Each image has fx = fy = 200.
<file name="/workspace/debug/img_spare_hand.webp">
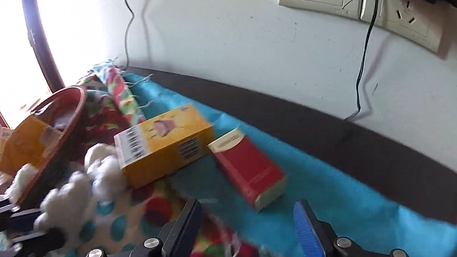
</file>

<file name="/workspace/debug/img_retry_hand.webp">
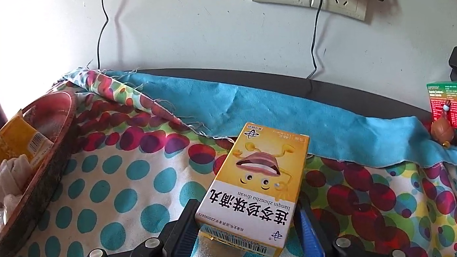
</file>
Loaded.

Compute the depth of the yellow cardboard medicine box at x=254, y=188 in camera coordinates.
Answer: 11.4 cm, roughly.
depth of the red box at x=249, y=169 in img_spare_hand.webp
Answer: Looks like 14.3 cm.
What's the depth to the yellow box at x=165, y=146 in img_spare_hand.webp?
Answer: 15.4 cm.
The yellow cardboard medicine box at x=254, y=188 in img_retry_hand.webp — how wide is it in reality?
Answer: It's about 4.9 cm across.
